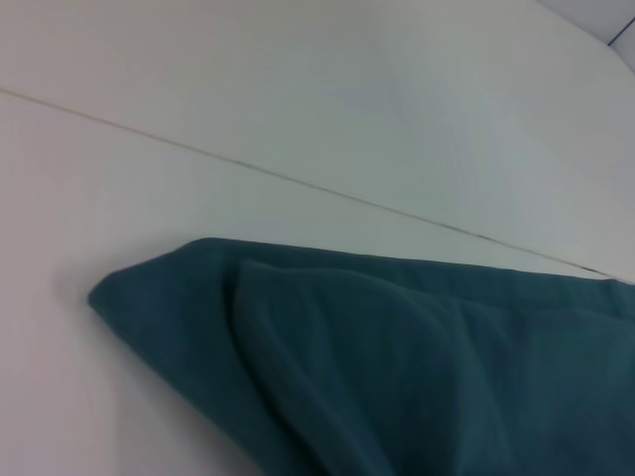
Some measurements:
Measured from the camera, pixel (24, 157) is 24.8 cm away.
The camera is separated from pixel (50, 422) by 18.9 cm.
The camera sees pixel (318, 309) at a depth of 27.0 cm.
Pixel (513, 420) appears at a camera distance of 30.4 cm.
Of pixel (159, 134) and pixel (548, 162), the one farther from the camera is pixel (548, 162).
